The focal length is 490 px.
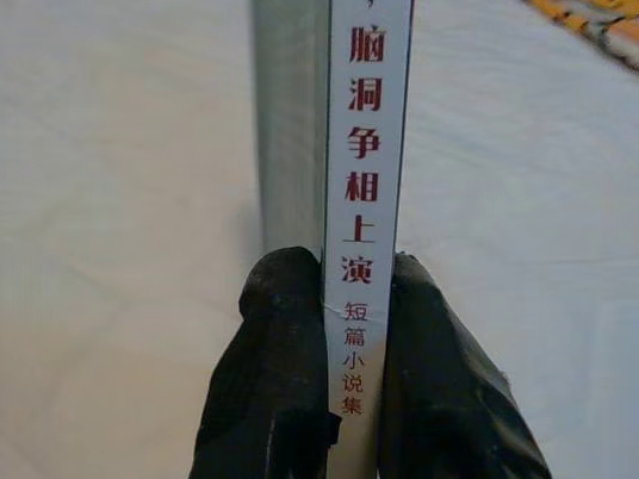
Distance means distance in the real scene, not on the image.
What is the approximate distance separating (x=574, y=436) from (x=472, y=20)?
1.530ft

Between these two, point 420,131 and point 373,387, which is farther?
point 420,131

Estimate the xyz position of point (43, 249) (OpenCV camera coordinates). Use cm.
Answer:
(-17.4, 0.7, 29.9)

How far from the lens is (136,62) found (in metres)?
0.44

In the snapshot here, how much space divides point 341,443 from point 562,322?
27.6 centimetres

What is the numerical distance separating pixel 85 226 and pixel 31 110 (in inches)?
5.56

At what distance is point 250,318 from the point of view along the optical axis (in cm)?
7.3

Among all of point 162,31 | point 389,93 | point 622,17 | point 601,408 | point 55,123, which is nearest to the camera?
point 389,93

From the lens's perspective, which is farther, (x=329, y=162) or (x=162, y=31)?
(x=162, y=31)

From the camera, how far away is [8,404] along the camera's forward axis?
0.786 ft

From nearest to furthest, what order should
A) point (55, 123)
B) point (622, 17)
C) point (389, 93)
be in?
point (389, 93)
point (55, 123)
point (622, 17)

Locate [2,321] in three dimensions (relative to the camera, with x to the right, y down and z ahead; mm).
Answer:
(-179, 46, 268)

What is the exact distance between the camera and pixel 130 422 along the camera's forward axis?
0.24 metres

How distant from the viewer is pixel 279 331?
0.223 ft

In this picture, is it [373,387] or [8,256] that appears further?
[8,256]

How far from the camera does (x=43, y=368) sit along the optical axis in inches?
9.94

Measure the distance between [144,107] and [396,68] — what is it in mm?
378

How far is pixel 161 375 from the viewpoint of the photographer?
0.26 metres

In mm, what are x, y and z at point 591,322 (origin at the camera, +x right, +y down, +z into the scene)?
(171, 52, 312)

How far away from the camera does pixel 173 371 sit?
0.26 m

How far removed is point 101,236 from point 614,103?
47.8cm

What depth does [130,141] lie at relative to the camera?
14.56 inches
